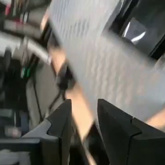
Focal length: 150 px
What's the image-vertical offset of the plate near 152,23 from the gripper's line in the wrist camera in centimeters? Answer in a sentence. In the tool frame, the up-or-down offset from the tool line to the plate near 152,23 is 5.8 centimetres up.
The plate near 152,23 sits on which side of the fingers, left or right? Answer in a sentence. Relative to my fingers, the plate near 152,23 is on my right.
How far past the fingertips, in the pointing direction, is the plate near 152,23 in centimeters? Answer in a sentence. Depth-wise, along the approach, the plate near 152,23 lies in front of the fingers by 3.7 centimetres.
